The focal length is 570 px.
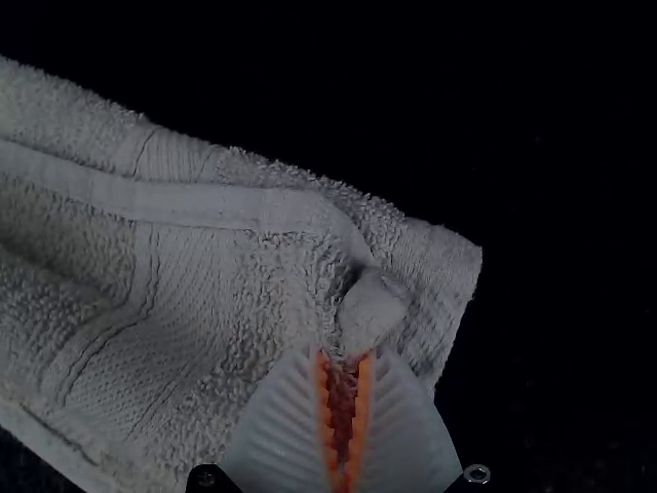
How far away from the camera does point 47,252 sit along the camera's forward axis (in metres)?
0.141

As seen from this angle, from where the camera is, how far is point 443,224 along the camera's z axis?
148mm

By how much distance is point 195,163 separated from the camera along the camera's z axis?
0.139 meters

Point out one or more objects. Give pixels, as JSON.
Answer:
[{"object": "towel", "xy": [186, 262]}]
